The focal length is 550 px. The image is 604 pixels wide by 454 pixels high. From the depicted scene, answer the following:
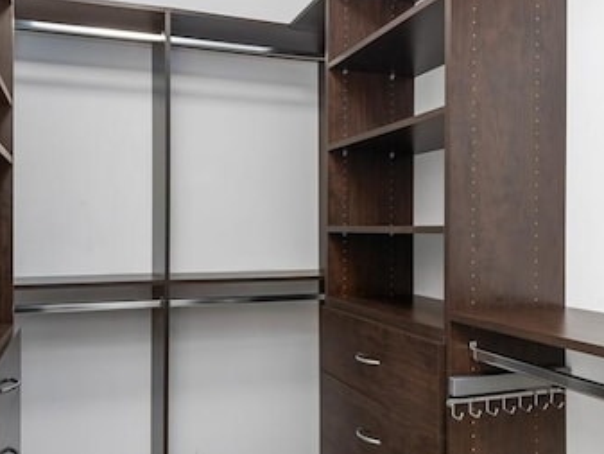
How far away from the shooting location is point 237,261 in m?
2.59

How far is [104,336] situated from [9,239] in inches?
32.3

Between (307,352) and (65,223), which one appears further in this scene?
(307,352)

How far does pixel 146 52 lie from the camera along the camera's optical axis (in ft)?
7.81

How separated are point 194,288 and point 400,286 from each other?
83 centimetres

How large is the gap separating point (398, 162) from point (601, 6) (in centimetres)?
88

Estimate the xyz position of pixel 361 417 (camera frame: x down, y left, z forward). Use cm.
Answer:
(59, -18, 174)

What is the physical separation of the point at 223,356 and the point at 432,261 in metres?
1.07

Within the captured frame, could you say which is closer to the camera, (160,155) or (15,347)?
(15,347)

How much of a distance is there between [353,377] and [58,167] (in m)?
1.48

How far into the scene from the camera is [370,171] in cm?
217

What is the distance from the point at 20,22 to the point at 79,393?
1.53 meters

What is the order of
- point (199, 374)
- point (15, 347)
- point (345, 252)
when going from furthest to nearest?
point (199, 374)
point (345, 252)
point (15, 347)

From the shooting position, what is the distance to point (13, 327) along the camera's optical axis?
5.21 feet

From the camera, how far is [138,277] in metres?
2.37

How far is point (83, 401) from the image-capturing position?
2.31 m

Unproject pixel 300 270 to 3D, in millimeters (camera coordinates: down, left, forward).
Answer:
(211, 20, 2706)

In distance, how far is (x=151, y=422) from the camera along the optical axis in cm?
242

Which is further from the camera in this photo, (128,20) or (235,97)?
(235,97)

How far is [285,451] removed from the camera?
2.69 m

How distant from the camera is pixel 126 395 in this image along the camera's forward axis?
94.0 inches

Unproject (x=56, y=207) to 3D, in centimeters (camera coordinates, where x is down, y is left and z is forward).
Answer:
(-8, 105, 225)

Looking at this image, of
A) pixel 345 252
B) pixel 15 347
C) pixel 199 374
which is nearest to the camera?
pixel 15 347
